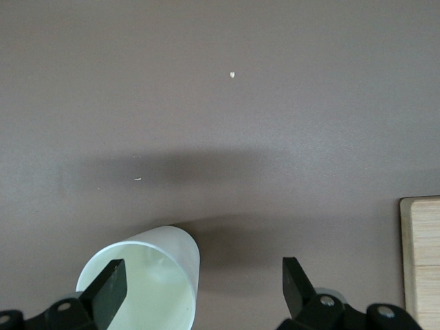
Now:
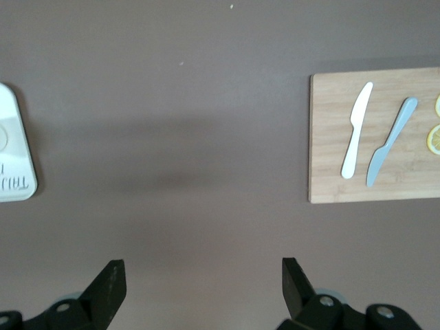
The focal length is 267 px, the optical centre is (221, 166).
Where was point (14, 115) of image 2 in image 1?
out of view
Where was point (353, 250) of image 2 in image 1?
out of view
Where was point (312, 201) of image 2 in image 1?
out of view
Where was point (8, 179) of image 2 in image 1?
out of view
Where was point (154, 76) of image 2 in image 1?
[86, 203]
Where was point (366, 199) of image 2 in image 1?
out of view
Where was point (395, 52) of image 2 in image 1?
out of view
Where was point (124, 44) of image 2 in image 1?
[35, 146]
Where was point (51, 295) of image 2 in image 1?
out of view
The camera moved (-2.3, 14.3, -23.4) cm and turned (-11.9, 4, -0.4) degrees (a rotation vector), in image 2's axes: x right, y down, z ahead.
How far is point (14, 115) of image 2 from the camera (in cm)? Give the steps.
Same point in image 1: out of view, so can't triangulate
Depth ≈ 48.4 cm
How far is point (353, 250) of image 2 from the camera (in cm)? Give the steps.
Same point in image 1: out of view, so can't triangulate
Depth ≈ 54.5 cm
